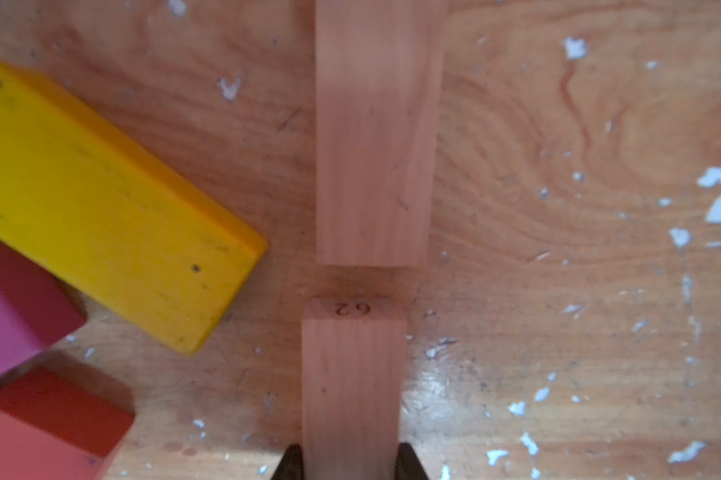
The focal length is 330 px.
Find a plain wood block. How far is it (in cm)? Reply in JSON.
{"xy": [351, 388], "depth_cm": 8.0}
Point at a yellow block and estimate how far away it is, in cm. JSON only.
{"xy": [91, 204], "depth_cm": 6.7}
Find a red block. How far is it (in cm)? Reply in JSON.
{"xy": [20, 479], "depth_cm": 8.2}
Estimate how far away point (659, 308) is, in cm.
9.3
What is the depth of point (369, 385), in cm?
8.0
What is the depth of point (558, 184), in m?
0.083
